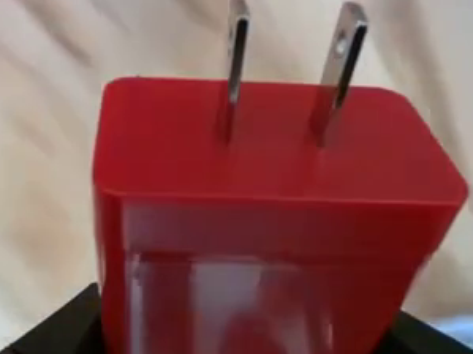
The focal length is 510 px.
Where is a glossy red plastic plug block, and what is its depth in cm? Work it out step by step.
Position in the image: (280, 192)
Edges: (95, 214), (454, 214)
Size in the image = 454 - 95 = 359 px
Actual size: about 4.2 cm
Distance from the camera = focal length * actual size / size in the image = 510 * 4.2 / 359 = 6.0 cm
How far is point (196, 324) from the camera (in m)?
0.073
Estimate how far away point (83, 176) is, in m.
0.217
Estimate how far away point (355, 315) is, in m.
0.073
